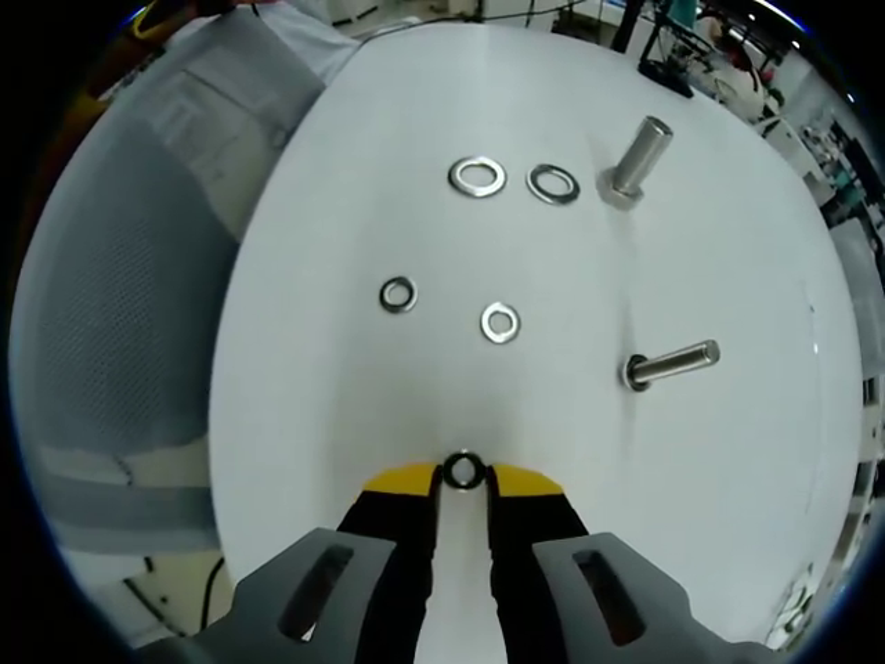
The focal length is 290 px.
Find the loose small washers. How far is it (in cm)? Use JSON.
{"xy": [397, 293], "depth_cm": 14.3}
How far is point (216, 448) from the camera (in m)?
0.123
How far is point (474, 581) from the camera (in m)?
0.108
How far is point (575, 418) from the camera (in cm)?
12.8
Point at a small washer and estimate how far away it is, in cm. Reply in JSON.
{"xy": [465, 472], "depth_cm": 12.3}
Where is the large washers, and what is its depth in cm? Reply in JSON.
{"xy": [479, 176], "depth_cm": 16.2}
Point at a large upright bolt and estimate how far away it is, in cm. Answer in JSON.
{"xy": [635, 159], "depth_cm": 12.3}
